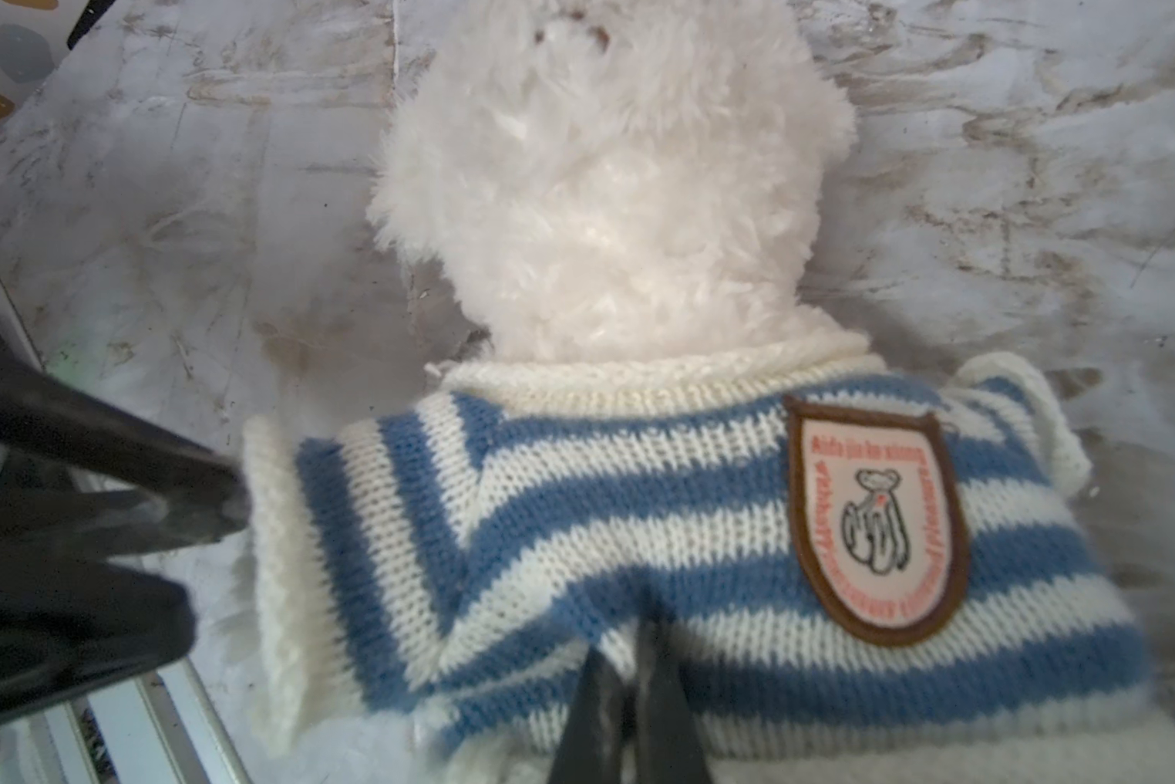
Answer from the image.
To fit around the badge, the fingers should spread 3 centimeters.
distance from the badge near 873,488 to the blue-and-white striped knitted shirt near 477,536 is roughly 7 centimeters
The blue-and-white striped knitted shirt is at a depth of 9 centimeters.
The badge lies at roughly 9 centimeters from the camera.
